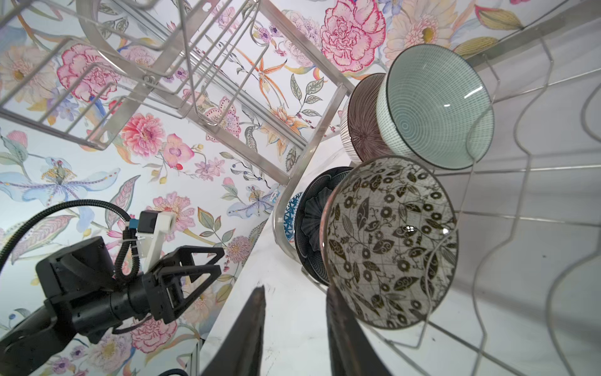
Q: The pale green bowl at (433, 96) on the left side of the tool?
A: no
Q: Is the pale green bowl beyond where the jaws end up after a 0.3 m advance along their pointing direction?
A: no
